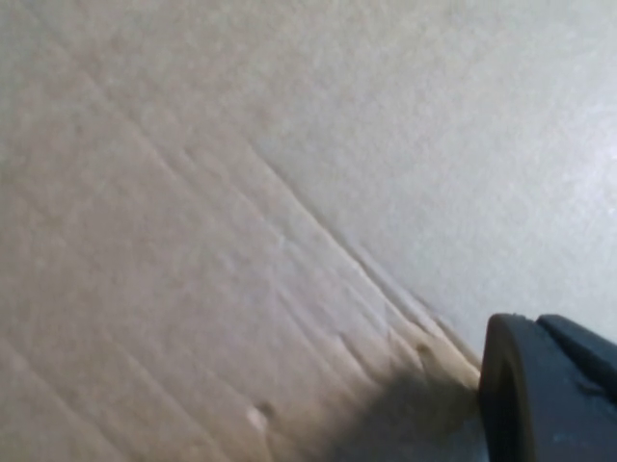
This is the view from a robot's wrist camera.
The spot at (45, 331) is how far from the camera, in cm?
Approximately 8.3cm
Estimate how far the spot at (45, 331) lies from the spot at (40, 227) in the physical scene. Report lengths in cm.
Approximately 1.6cm
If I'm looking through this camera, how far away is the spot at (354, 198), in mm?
Approximately 111mm
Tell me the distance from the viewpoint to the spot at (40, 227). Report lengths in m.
Approximately 0.088m
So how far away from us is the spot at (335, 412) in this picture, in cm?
Approximately 9.6cm
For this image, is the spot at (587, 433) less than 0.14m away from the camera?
Yes
